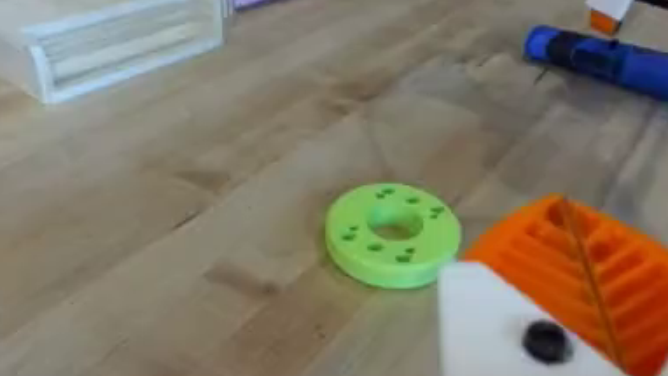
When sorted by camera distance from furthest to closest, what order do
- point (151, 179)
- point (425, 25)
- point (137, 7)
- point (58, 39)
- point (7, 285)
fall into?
point (425, 25)
point (137, 7)
point (58, 39)
point (151, 179)
point (7, 285)

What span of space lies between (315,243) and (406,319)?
0.285 ft

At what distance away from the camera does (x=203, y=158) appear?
0.51 m

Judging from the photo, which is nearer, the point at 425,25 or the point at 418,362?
the point at 418,362

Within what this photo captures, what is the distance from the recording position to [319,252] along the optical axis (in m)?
0.42

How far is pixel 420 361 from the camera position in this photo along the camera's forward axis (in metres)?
0.36

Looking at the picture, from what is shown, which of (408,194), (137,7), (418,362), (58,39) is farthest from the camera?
(137,7)

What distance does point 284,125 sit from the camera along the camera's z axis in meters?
0.56

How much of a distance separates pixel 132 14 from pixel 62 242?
262 millimetres

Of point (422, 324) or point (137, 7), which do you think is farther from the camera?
point (137, 7)

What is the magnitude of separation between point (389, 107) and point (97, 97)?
0.25 meters

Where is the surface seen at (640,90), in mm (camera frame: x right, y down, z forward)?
(322, -103, 639)

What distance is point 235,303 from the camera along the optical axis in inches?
15.20

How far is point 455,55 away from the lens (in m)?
0.69

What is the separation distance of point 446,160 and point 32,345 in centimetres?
32.0

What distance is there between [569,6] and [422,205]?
0.56m

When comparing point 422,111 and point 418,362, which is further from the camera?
point 422,111

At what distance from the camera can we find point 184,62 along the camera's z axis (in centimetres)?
63.6

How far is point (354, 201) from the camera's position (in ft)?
1.44

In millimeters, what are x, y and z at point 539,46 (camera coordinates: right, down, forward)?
(225, -155, 677)

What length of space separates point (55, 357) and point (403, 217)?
22.1 cm

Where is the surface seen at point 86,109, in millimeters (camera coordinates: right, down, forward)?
(-204, -65, 558)

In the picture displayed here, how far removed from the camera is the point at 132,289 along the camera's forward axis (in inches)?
15.48
